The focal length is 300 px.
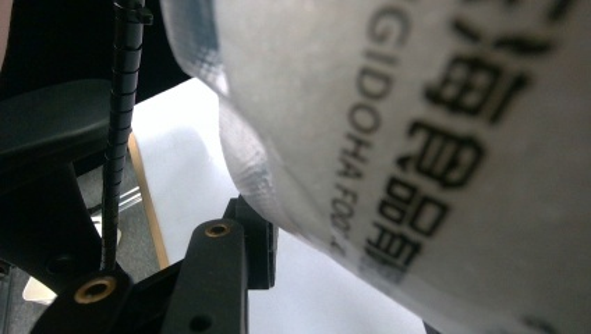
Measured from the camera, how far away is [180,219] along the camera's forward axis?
249mm

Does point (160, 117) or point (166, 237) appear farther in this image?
point (160, 117)

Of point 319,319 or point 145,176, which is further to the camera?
point 145,176

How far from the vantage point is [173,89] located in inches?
14.51

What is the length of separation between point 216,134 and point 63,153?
0.132 meters

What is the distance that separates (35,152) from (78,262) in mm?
146

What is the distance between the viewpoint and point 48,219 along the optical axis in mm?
244

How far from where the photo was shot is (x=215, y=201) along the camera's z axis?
0.825 ft

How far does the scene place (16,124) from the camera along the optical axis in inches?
7.73

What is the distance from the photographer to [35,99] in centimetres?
21.9

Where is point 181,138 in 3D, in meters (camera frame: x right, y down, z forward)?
(-0.116, -0.029, 0.310)

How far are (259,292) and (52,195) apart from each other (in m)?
0.182

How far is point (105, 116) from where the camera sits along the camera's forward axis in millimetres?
206

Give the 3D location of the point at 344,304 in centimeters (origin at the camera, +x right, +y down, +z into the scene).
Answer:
(3.0, 8.3, 18.1)

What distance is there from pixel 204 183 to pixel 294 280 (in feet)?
0.399

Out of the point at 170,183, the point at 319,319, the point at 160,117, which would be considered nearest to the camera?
the point at 319,319

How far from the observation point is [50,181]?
0.227 metres

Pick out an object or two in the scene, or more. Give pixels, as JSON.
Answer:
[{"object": "printed pouch", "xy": [431, 139]}]
